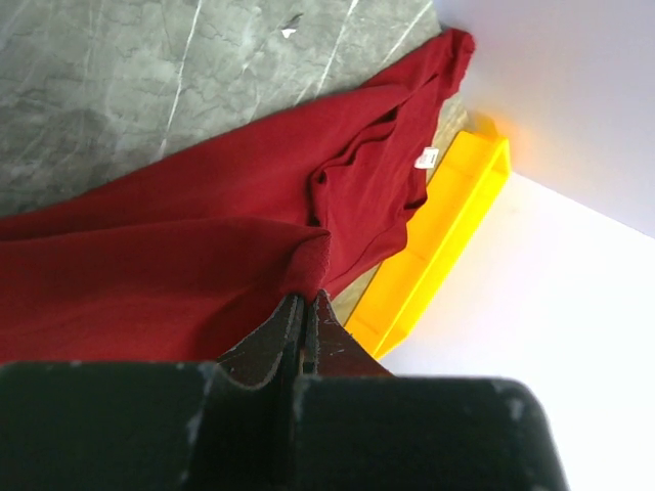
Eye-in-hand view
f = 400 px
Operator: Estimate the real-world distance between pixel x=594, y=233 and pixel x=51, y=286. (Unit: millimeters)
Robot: Roughly 766 mm
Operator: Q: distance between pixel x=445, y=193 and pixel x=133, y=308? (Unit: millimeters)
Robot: Roughly 441 mm
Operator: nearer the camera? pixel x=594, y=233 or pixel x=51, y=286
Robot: Pixel x=51, y=286
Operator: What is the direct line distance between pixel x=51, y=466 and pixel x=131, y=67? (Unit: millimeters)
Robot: Roughly 155 mm
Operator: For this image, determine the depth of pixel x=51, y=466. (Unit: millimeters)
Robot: Roughly 29 mm
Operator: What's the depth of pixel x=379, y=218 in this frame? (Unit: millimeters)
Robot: Roughly 430 mm
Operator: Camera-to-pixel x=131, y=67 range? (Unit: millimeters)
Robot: Roughly 148 mm
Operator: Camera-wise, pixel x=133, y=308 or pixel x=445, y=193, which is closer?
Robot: Pixel x=133, y=308
